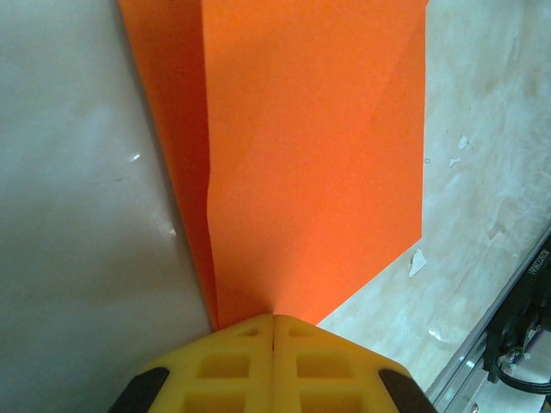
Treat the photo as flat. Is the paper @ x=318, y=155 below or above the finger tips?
above
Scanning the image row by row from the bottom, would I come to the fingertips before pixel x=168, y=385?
no
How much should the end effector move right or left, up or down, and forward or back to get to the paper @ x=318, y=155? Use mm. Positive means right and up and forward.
(+12, +46, +14)
